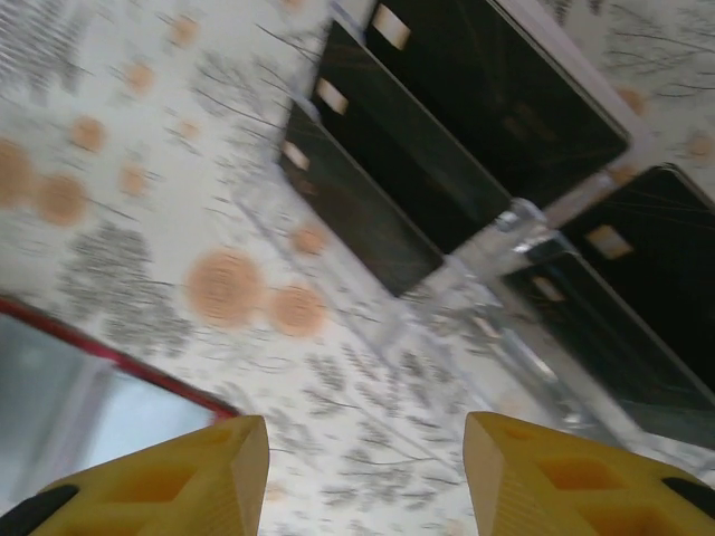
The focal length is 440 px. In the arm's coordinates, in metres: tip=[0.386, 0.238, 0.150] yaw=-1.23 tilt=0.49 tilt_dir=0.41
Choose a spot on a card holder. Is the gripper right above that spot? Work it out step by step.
Card holder: at (329, 179)
Where the gripper would land: (373, 348)
Offset right in the picture ≈ -0.017 m
Offset up in the picture ≈ 0.078 m
Picture right, in the arm's axes = (cos(yaw), sin(yaw)) = (cos(-1.23), sin(-1.23)) = (0.334, -0.942)
Picture up, in the arm's axes = (-sin(yaw), cos(yaw)) = (0.942, 0.334)
Move = offset right × picture right + offset up × picture up = -0.017 × (0.334, -0.942) + 0.078 × (0.942, 0.334) = (0.068, 0.042) m
Target = tip + move = (0.386, 0.238) + (0.068, 0.042) = (0.454, 0.280) m
Length of the move = √(0.068² + 0.042²) = 0.080 m
Lined up (within 0.02 m)? 0.080 ≥ 0.02, so no
